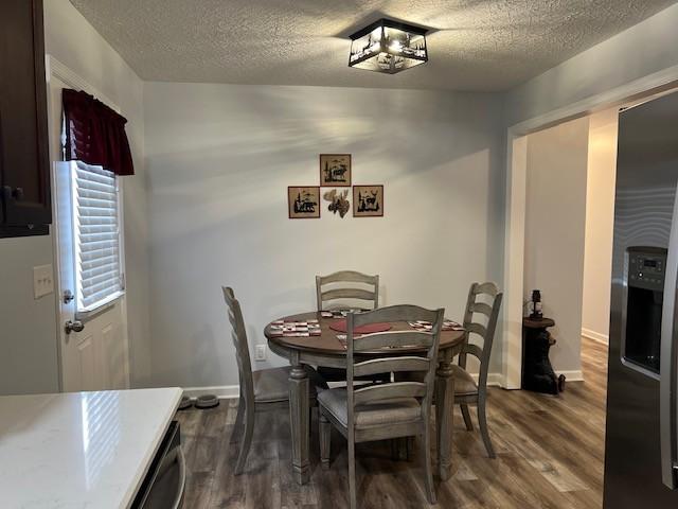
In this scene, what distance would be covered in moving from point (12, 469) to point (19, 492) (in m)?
0.11

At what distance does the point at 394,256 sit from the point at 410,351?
62.3 inches

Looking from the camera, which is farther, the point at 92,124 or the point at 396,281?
the point at 396,281

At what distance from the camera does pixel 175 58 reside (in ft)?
10.0

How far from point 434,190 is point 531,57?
1.22 meters

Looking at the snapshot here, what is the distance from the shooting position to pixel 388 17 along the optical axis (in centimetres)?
246

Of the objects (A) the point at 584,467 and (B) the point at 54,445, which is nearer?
(B) the point at 54,445

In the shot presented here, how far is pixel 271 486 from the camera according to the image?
2.55 metres

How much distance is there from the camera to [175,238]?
366cm

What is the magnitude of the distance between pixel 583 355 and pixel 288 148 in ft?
12.1

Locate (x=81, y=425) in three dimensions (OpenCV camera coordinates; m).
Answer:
(-0.67, 0.44, 1.22)

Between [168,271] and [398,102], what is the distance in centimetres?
227

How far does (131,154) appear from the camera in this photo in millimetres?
3238

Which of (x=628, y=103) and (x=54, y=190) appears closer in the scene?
(x=54, y=190)

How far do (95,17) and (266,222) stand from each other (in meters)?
1.77

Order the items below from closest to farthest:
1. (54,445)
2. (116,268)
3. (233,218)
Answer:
(54,445) → (116,268) → (233,218)

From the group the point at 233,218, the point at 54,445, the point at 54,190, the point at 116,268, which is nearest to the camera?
the point at 54,445

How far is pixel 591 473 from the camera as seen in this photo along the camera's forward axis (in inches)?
105

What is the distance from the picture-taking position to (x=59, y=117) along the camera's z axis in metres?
2.18

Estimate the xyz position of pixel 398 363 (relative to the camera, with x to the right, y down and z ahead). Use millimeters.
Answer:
(283, 513, 2232)

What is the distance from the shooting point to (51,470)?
1003 millimetres

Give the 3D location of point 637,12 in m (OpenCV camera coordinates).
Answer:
(1.50, -1.22, 2.38)

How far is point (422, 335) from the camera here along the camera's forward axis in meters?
2.24
